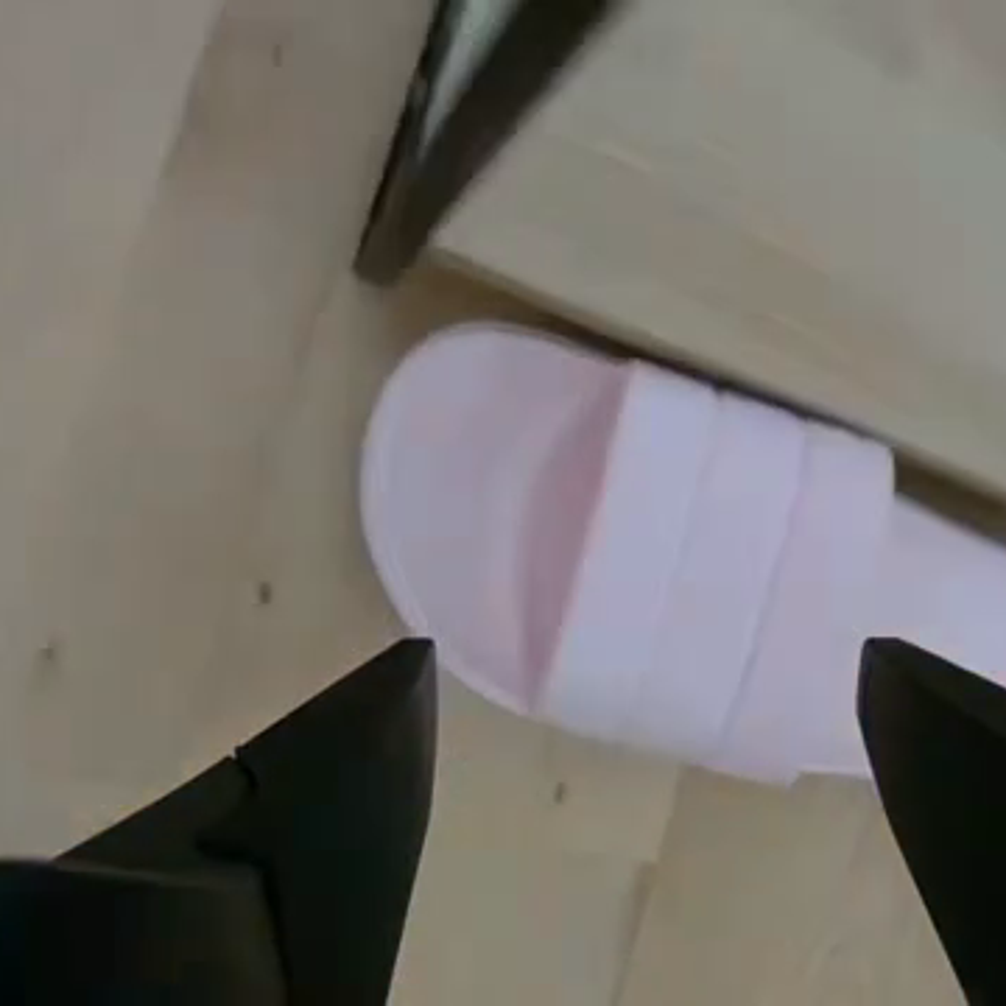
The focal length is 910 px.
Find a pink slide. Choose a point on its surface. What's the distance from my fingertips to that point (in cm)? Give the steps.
Where the fingertips would meet: pixel (653, 670), depth ~ 11.0 cm
Pink slide: pixel (652, 546), depth ~ 21.6 cm
Ahead = object depth - fingertip depth = 21.6 - 11.0 = 10.6 cm
Right of the fingertips ~ 1.0 cm
Down from the fingertips ~ -1.1 cm
Distance = sqrt(ahead**2 + right**2 + down**2) = sqrt(10.6**2 + 1.0**2 + (-1.1)**2) = 10.7 cm
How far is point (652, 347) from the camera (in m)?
0.224
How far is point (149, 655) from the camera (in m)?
0.221
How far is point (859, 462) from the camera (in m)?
0.225
